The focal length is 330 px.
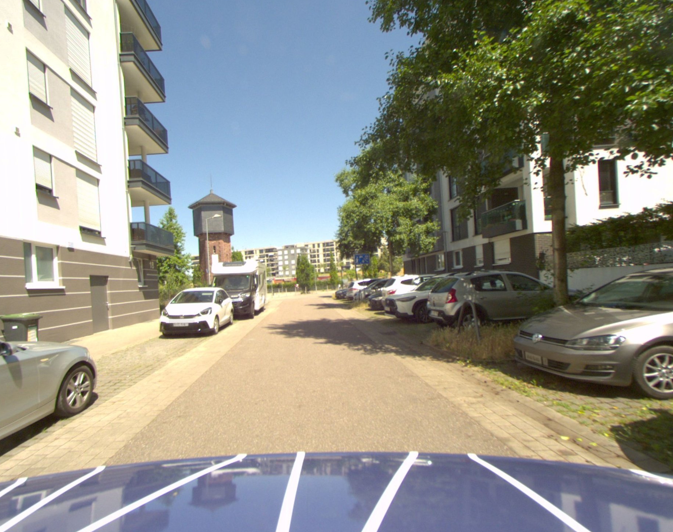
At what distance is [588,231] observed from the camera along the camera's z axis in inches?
544

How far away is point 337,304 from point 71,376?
67.1 feet

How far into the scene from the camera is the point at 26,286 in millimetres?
8403

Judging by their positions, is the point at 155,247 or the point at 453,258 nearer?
the point at 155,247

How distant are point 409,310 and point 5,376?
1003cm

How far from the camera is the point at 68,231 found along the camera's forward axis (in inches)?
401

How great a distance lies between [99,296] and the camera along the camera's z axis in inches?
461

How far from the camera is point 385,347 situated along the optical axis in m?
8.37

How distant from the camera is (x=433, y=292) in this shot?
9.96m

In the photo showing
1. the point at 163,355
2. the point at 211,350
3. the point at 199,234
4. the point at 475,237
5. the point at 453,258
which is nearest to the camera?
the point at 163,355

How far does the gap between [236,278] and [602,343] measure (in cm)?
1365

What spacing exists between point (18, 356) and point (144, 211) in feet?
47.4

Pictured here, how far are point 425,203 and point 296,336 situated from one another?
12.9m

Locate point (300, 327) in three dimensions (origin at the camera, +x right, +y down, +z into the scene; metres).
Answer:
(-1.37, 2.29, 12.18)

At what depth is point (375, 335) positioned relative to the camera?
406 inches

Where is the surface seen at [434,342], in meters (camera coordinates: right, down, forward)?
(2.19, 1.77, 7.84)

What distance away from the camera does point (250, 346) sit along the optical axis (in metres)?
8.79

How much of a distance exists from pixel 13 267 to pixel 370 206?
1457 centimetres

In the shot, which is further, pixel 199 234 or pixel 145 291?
pixel 199 234

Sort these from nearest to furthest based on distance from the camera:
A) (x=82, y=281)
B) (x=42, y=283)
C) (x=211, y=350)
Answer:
(x=211, y=350)
(x=42, y=283)
(x=82, y=281)

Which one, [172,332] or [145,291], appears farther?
[145,291]

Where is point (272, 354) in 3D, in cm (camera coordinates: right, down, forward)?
(-155, 210, 770)

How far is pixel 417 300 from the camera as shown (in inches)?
439
